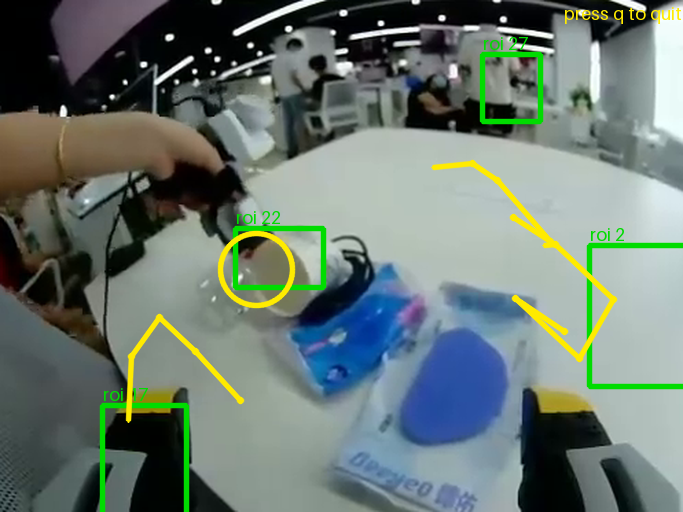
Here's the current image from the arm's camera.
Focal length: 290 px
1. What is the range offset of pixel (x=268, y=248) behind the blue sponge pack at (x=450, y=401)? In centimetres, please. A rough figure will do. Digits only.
8
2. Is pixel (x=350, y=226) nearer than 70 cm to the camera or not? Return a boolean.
True
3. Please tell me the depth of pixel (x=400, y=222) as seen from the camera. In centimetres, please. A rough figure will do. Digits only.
44
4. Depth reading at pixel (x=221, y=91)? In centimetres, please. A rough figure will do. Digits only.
461
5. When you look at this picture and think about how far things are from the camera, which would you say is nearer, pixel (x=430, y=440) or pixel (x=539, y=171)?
pixel (x=430, y=440)
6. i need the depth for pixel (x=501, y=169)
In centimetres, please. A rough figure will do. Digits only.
61
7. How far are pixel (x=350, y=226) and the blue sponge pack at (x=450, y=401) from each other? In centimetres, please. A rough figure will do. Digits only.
31
